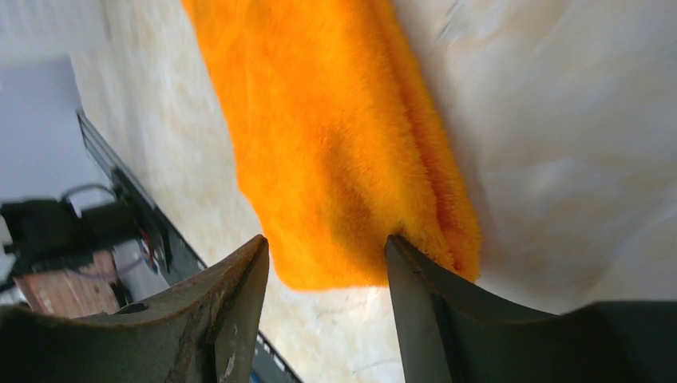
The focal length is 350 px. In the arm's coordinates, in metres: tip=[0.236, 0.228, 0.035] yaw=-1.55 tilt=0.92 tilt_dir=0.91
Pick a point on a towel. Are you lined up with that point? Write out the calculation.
Towel: pixel (349, 175)
Where the gripper would land if lowered straight down: (348, 232)
Offset right in the image ≈ 0.001 m
Offset up in the image ≈ 0.028 m
Image right, in the arm's axes = (cos(yaw), sin(yaw)) = (cos(-1.55), sin(-1.55)) = (0.021, -1.000)
Image up, in the arm's axes = (-sin(yaw), cos(yaw)) = (1.000, 0.021)
Move = offset right * image right + offset up * image up = 0.001 * (0.021, -1.000) + 0.028 * (1.000, 0.021) = (0.028, 0.000) m
Goal = tip + move = (0.236, 0.228) + (0.028, 0.000) = (0.264, 0.228) m
Length of the move = sqrt(0.028^2 + 0.000^2) = 0.028 m
Lined up (within 0.02 m)? 0.028 >= 0.02, so no
